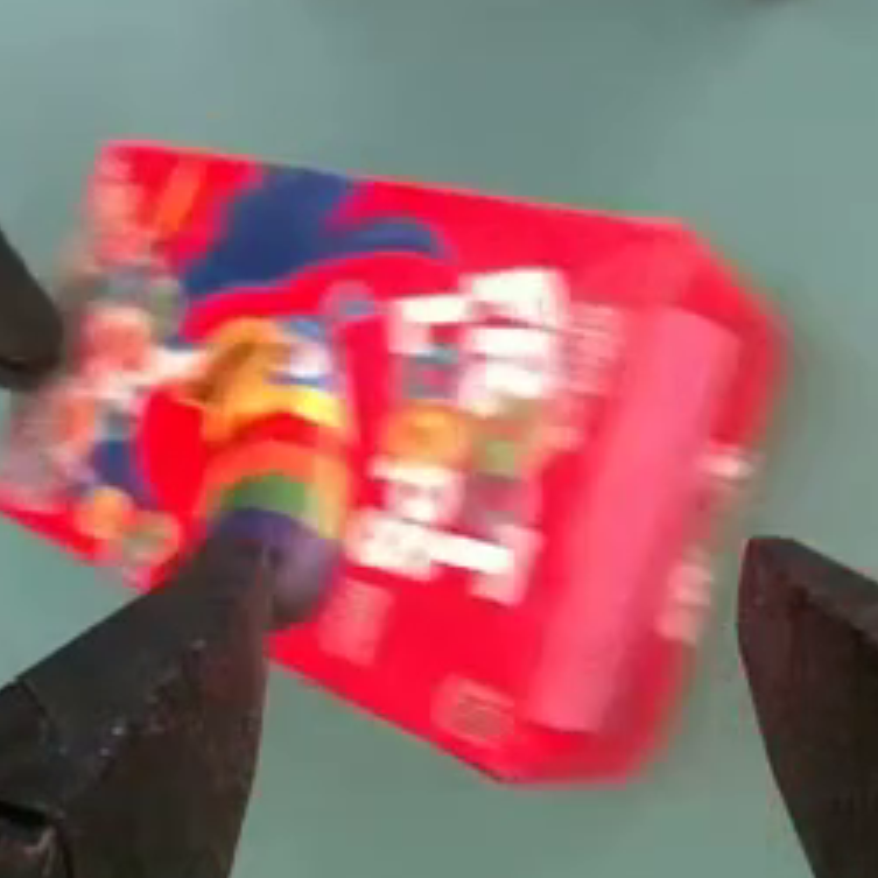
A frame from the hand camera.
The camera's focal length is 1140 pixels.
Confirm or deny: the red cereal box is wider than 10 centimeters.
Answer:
no
